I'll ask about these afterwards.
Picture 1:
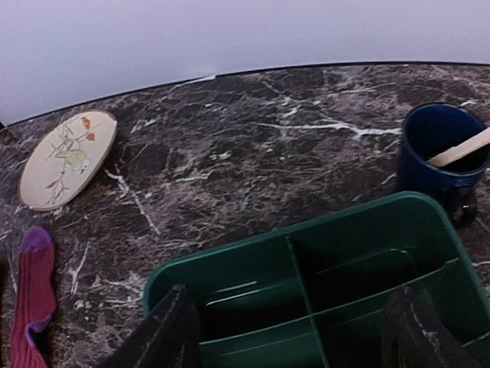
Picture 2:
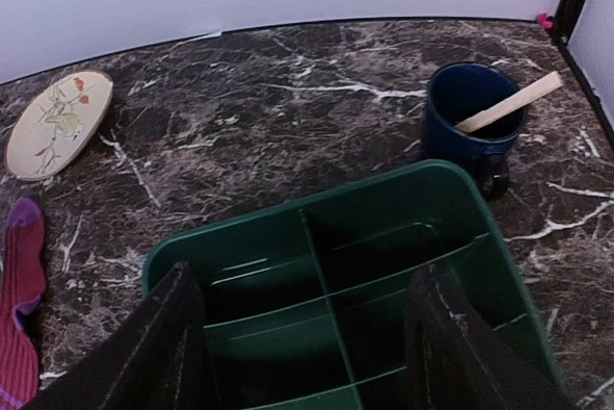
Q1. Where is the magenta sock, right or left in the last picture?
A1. Left.

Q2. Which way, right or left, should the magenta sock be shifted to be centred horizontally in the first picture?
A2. Right.

